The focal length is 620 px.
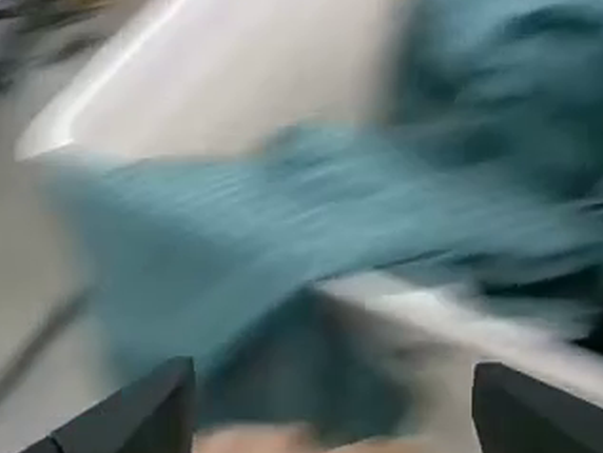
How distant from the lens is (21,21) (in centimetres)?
285.3

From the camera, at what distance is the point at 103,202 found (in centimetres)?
23.5

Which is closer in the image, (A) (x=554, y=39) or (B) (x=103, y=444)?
(B) (x=103, y=444)

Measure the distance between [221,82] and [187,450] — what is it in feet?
0.873

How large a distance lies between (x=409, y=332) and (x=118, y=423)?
0.412 feet

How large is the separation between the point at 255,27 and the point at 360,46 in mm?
98

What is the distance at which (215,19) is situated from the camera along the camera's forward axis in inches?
12.74

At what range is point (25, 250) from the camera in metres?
1.871

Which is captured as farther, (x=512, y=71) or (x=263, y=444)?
(x=263, y=444)

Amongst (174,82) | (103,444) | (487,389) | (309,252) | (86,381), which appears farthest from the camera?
(86,381)

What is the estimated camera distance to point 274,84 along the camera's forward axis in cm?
36.8

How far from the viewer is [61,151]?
0.266 metres

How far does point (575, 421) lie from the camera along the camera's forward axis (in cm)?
7.9

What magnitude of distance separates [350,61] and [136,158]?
17.5 centimetres

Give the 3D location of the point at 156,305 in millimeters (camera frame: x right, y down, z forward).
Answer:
(-55, 30, 229)

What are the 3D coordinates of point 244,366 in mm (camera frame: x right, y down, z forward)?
(-20, 50, 214)

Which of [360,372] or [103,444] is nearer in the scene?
[103,444]

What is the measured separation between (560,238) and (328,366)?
4.11 inches

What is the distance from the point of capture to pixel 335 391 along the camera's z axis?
0.219m

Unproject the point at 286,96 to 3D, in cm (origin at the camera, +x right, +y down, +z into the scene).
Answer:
(-1.0, -7.8, 37.8)

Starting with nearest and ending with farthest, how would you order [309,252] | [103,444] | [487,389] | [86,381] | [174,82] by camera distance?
[103,444] → [487,389] → [309,252] → [174,82] → [86,381]

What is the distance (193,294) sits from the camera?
219 millimetres
